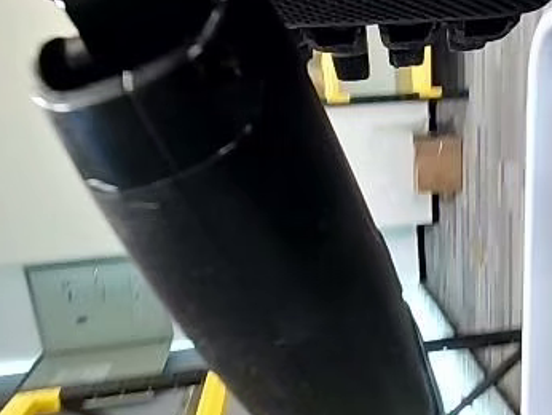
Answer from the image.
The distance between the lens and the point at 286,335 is 7.1 centimeters.
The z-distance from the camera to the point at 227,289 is 6.7 centimeters.
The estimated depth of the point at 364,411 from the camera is 8.1 centimeters.
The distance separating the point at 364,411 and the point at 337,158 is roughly 4.4 centimeters.
